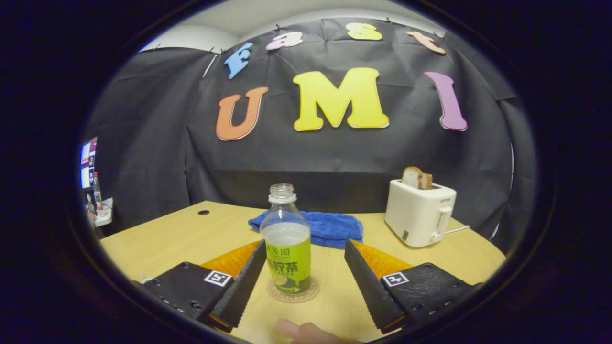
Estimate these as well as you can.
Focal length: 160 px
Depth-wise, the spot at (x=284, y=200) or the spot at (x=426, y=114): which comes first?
The spot at (x=284, y=200).
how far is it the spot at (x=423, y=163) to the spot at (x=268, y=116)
0.653 meters.
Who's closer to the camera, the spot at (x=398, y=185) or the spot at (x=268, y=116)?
The spot at (x=398, y=185).
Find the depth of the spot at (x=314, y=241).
0.343 meters.
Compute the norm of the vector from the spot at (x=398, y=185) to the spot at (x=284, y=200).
0.348 meters.
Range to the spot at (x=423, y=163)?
0.422 meters.
